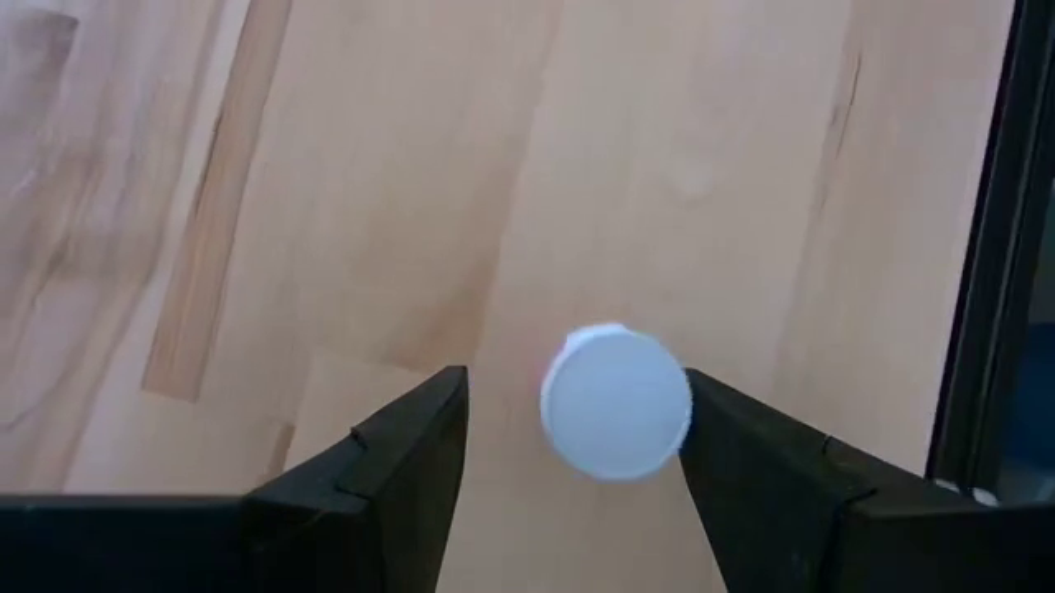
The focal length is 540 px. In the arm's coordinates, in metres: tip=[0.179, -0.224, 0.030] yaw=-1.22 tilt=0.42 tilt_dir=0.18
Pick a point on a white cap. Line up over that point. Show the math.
White cap: at (615, 404)
Going straight down, the gripper lands at: (580, 393)
Error right in the image ≈ 0.002 m
Error up in the image ≈ 0.000 m
Image right, in the arm's axes = (cos(yaw), sin(yaw)) = (cos(-1.22), sin(-1.22)) = (0.344, -0.939)
Image up, in the arm's axes = (-sin(yaw), cos(yaw)) = (0.939, 0.344)
Move = error right × image right + error up × image up = 0.002 × (0.344, -0.939) + 0.000 × (0.939, 0.344) = (0.001, -0.002) m
New position = tip + move = (0.179, -0.224) + (0.001, -0.002) = (0.180, -0.226) m
Distance to move = √(0.001² + (-0.002)²) = 0.002 m
Lined up to begin with (within 0.02 m)? 0.002 < 0.02, so yes
